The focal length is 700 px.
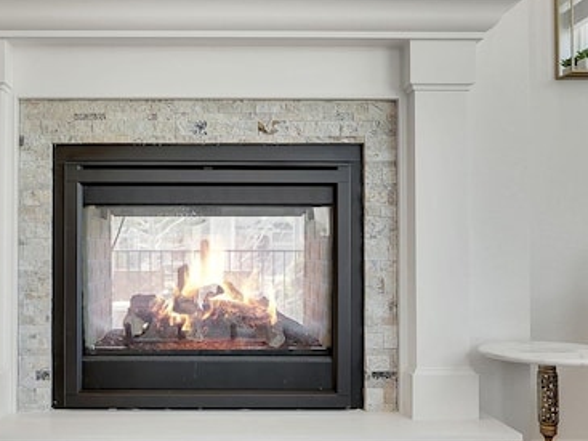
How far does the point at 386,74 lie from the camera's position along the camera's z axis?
227cm

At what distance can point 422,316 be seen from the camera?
2.16 metres

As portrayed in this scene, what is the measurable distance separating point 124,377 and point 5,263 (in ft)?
1.67

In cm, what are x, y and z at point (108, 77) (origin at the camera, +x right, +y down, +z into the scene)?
(-58, -44, 216)

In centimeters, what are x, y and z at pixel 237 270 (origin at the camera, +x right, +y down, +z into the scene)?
(-18, 16, 228)

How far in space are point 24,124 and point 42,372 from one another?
2.57 ft

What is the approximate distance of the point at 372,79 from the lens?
2.26 metres

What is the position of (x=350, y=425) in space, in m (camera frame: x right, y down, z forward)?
(0.16, 0.58, 2.01)

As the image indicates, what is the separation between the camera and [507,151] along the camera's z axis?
236cm

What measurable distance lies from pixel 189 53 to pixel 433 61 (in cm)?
73

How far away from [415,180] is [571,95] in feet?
2.37

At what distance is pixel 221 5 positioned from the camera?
2.04m

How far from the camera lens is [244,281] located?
2.28 meters

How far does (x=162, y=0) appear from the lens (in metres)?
2.02

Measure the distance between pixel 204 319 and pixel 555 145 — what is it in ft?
4.34

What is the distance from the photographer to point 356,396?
2.23m

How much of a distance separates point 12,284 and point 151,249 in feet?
1.48

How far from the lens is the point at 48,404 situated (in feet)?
6.88
